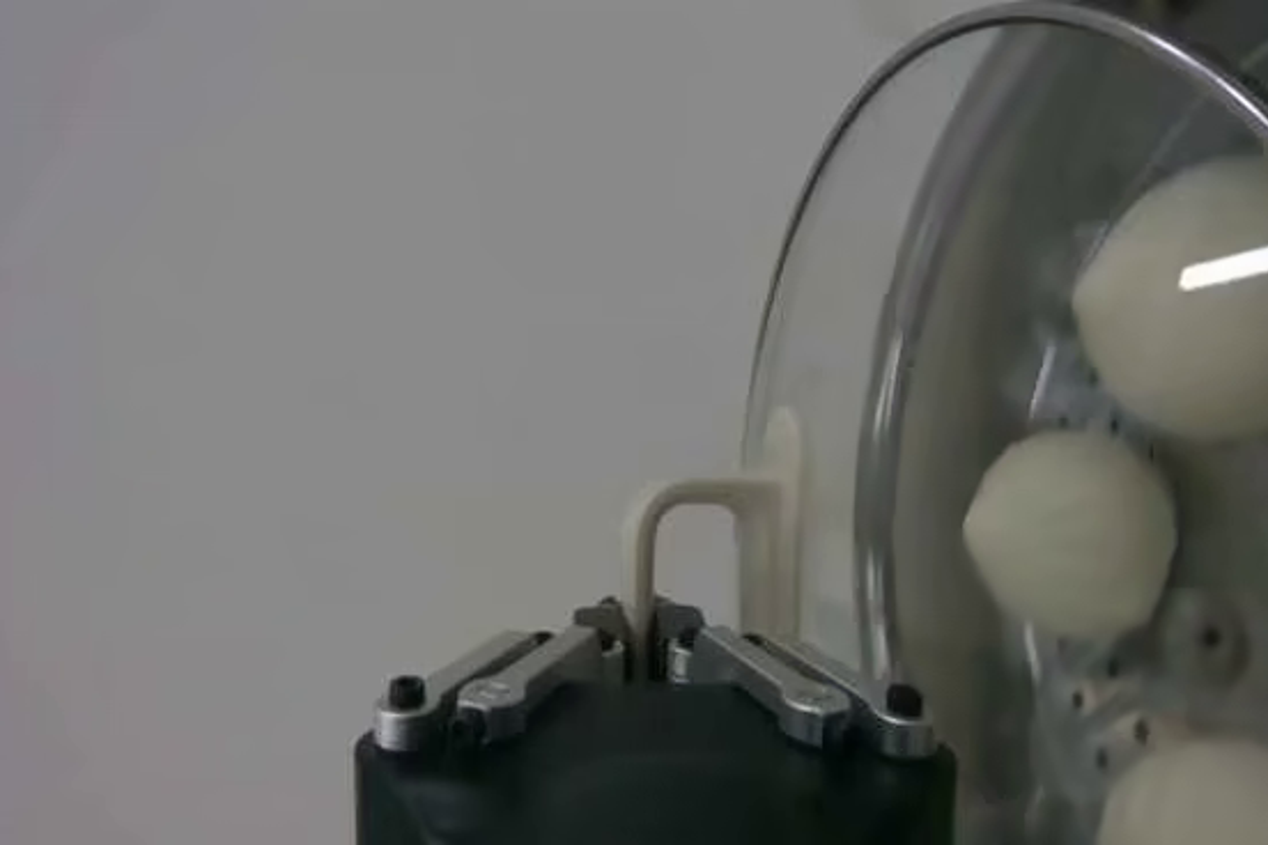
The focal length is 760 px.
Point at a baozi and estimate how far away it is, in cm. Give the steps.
Position in the image: (1211, 299)
Opposite edges: (1203, 164), (1203, 442)
Apparent size = 442 - 164 = 278 px
Actual size ~ 7.8 cm
Distance = focal length * actual size / apparent size = 760 * 7.8 / 278 = 21.3 cm
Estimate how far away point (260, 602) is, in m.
0.508
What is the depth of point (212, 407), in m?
0.514
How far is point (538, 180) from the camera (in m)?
0.519
